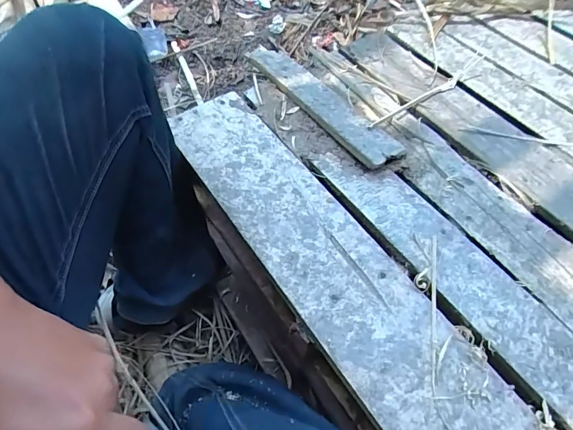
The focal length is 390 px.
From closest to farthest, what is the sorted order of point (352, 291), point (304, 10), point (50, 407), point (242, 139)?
point (50, 407)
point (352, 291)
point (242, 139)
point (304, 10)

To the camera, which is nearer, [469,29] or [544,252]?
[544,252]

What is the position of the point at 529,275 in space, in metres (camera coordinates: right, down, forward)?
(0.266, 0.066, 0.426)

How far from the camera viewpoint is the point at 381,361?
0.37 m

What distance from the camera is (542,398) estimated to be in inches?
13.83

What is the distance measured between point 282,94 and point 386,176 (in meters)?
0.20

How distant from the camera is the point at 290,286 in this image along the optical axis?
1.345 feet

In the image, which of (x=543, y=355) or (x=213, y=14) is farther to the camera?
(x=213, y=14)

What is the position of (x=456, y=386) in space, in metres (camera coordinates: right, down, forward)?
(0.155, 0.156, 0.355)

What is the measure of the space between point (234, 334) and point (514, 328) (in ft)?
1.43

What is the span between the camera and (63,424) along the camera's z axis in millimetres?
217

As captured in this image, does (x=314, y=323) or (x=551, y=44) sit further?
(x=551, y=44)

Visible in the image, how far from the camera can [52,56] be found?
0.34 m

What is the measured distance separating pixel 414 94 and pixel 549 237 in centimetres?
27.2

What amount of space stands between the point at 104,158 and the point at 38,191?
6.3 cm

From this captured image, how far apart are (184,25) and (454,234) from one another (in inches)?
43.00

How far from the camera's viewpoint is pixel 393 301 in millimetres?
400

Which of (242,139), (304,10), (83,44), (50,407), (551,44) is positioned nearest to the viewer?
(50,407)

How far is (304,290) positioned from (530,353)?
0.22 meters

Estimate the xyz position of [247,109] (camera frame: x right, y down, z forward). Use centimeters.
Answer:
(-5.6, -15.2, 56.0)

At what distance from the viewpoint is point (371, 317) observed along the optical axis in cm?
39.0

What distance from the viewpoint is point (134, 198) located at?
452 millimetres

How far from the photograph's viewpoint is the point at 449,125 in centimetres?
55.1
